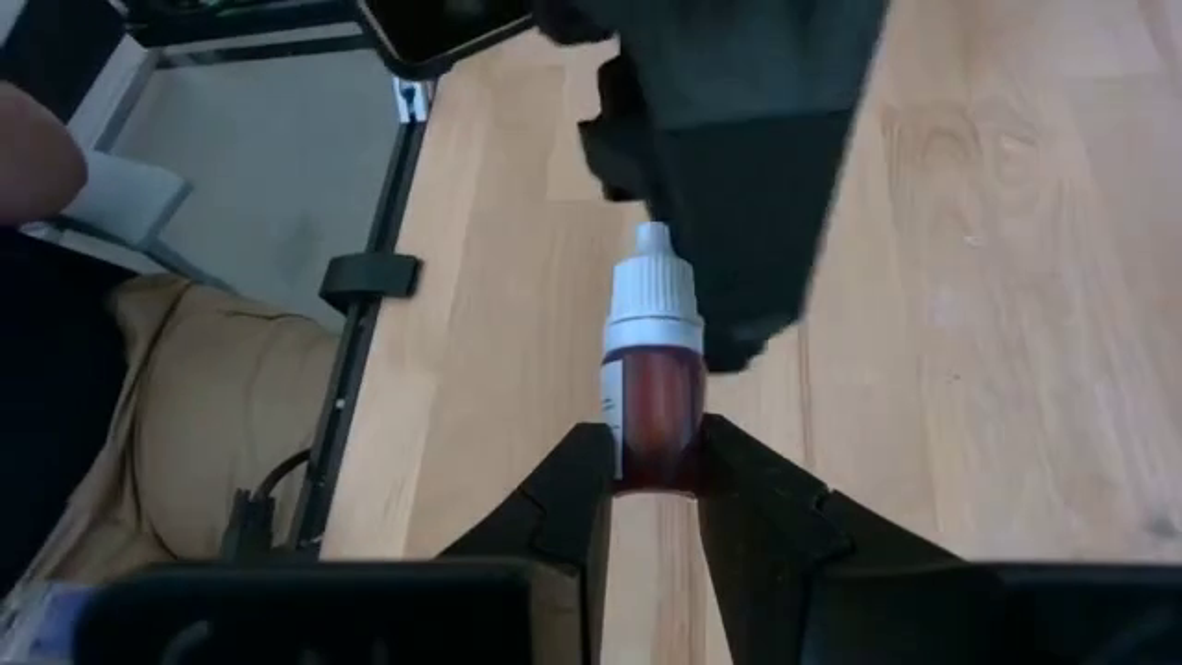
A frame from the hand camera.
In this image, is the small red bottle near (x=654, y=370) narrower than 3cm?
Yes

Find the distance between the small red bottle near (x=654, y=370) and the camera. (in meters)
0.094m

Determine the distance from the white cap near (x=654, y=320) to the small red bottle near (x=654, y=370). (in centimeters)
0.8cm

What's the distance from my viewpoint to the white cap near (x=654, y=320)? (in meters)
0.097m

